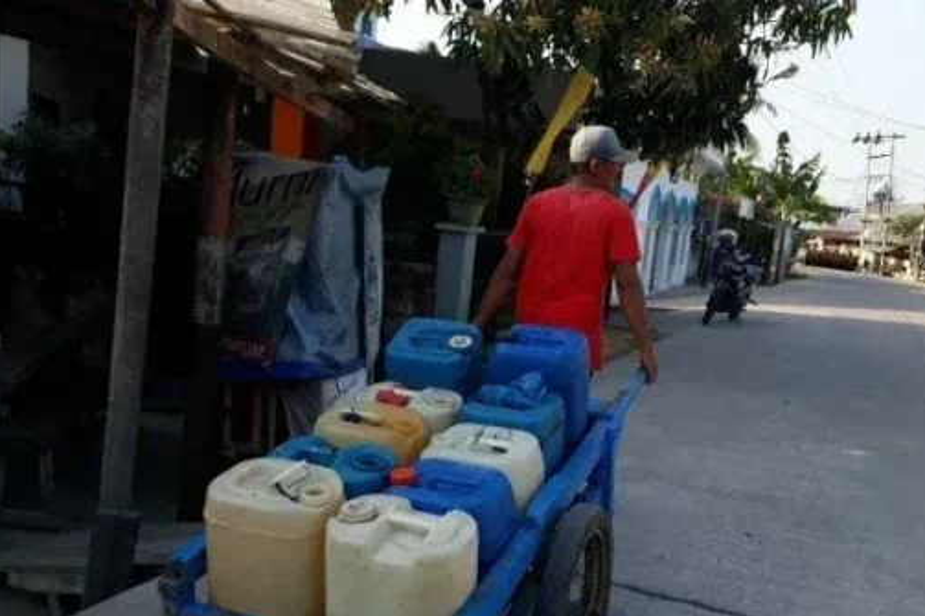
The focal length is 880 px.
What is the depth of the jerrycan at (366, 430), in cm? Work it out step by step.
Edges: (321, 414), (428, 442)
Physical span ≈ 30.9 cm
Span in pixels = √((428 − 321)² + (442 − 414)²) = 111 px
Depth = focal length × physical span / span in pixels = 880 × 30.9 / 111 = 245.0 cm
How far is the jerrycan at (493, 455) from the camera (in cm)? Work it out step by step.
Edges: (433, 435), (539, 488)
Physical span ≈ 31.5 cm
Span in pixels = √((539 − 433)² + (488 − 435)²) = 119 px
Depth = focal length × physical span / span in pixels = 880 × 31.5 / 119 = 232.9 cm
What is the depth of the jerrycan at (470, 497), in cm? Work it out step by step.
Edges: (394, 470), (495, 561)
Physical span ≈ 32.5 cm
Span in pixels = √((495 − 394)² + (561 − 470)²) = 136 px
Depth = focal length × physical span / span in pixels = 880 × 32.5 / 136 = 210.3 cm
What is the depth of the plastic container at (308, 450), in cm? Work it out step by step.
Edges: (276, 446), (337, 457)
Physical span ≈ 16.2 cm
Span in pixels = √((337 − 276)² + (457 − 446)²) = 62 px
Depth = focal length × physical span / span in pixels = 880 × 16.2 / 62 = 229.9 cm
